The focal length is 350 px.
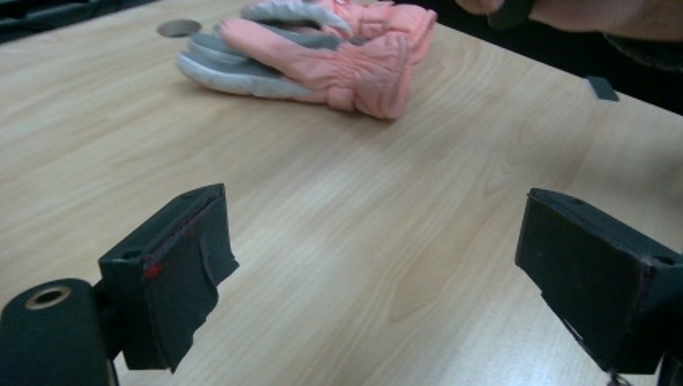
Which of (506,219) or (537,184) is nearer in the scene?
(506,219)

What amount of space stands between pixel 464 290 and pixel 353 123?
0.558 ft

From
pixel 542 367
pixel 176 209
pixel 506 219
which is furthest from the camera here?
pixel 506 219

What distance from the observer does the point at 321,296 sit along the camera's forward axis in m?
0.204

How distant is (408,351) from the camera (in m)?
0.186

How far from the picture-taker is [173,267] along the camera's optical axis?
0.071 metres

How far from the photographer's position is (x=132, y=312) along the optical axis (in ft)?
0.212

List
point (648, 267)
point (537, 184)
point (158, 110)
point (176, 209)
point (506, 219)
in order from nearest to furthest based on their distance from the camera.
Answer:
point (648, 267), point (176, 209), point (506, 219), point (537, 184), point (158, 110)

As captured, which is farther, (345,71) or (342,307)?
(345,71)

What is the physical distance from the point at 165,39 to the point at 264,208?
0.277 m

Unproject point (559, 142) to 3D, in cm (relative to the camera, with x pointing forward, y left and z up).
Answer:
(31.2, -19.6, 4.6)

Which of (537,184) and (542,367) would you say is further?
(537,184)

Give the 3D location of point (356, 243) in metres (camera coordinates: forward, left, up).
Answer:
(0.229, -0.010, -0.033)

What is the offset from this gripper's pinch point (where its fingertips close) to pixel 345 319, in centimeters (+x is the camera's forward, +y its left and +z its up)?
(8.3, 0.7, -6.3)

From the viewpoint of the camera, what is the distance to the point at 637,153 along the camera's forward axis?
0.307m

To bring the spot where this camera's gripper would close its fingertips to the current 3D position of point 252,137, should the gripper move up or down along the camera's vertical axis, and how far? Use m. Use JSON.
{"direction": "up", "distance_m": 0.054}

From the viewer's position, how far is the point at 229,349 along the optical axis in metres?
0.181

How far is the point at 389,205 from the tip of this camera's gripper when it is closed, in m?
0.141

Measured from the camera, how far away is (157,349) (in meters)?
0.067

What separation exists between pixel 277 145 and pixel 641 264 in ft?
0.833

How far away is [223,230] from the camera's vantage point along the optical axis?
9.3cm

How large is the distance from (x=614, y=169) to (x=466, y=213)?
0.149 meters

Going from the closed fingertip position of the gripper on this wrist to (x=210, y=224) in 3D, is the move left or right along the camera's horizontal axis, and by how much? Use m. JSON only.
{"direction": "left", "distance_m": 0.042}

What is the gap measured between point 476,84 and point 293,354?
31.9 centimetres

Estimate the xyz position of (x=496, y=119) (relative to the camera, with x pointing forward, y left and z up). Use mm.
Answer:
(328, -146, 70)

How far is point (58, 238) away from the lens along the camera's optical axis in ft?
0.714

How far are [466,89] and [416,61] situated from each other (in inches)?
2.59
